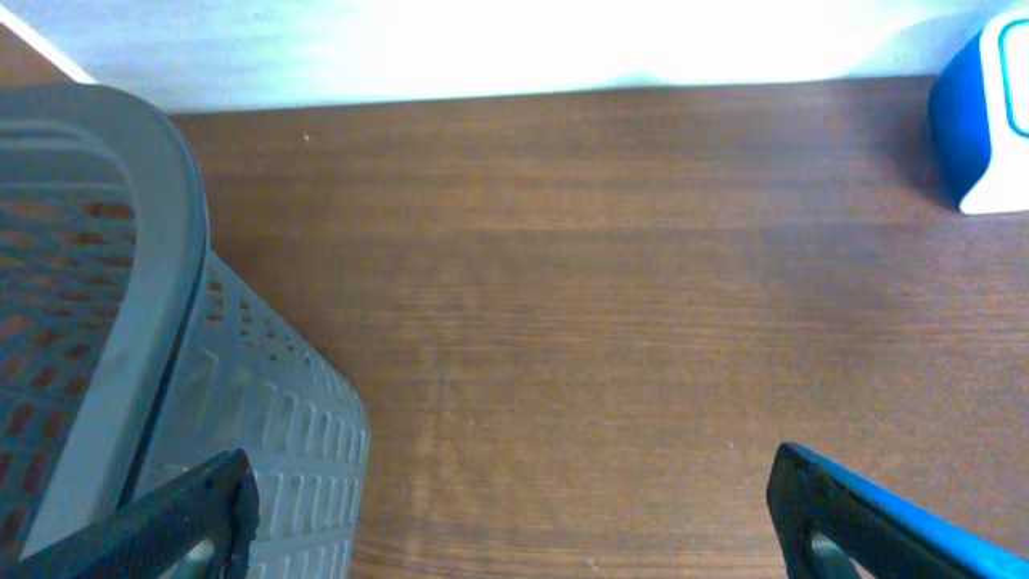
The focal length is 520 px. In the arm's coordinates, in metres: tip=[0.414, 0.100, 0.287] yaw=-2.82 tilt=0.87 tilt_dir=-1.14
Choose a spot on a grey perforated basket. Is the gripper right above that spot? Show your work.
Grey perforated basket: at (158, 370)
Spot straight below the gripper: (569, 507)
Offset right in the picture ≈ -0.099 m
Offset up in the picture ≈ 0.029 m
Picture right, in the arm's axes = (cos(yaw), sin(yaw)) = (cos(-2.82), sin(-2.82)) = (-0.949, -0.316)
Picture up, in the arm's axes = (-sin(yaw), cos(yaw)) = (0.316, -0.949)
Move = offset right · picture right + offset up · picture up = -0.099 · (-0.949, -0.316) + 0.029 · (0.316, -0.949) = (0.103, 0.004) m
New position = tip + move = (0.414, 0.100) + (0.103, 0.004) = (0.517, 0.104) m
Length of the move = √(0.103² + 0.004²) = 0.103 m
Lined up (within 0.02 m)? 0.103 ≥ 0.02, so no
